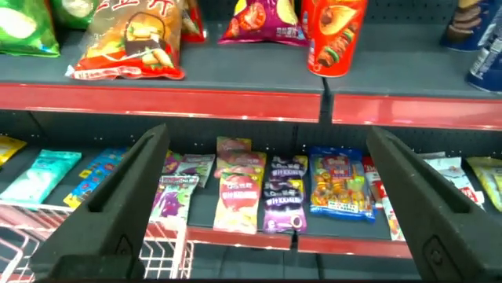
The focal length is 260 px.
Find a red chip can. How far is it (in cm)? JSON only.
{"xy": [339, 14], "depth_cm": 33.1}
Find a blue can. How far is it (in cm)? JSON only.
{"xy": [473, 23], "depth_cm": 42.5}
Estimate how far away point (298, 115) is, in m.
0.37
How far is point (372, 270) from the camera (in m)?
0.94
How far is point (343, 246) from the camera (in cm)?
63.4
